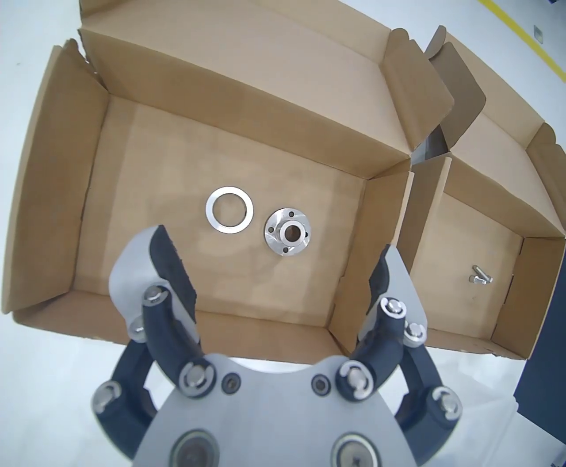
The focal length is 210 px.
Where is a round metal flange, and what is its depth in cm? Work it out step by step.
Location: (288, 227)
Opposite edges: (287, 208), (287, 255)
Size in pixels = 255 - 208 = 47 px
Real size ≈ 5.5 cm
Distance = focal length · real size / size in pixels = 210 · 5.5 / 47 = 24.6 cm
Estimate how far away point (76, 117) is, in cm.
16.4
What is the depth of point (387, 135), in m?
0.206
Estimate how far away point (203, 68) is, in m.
0.159
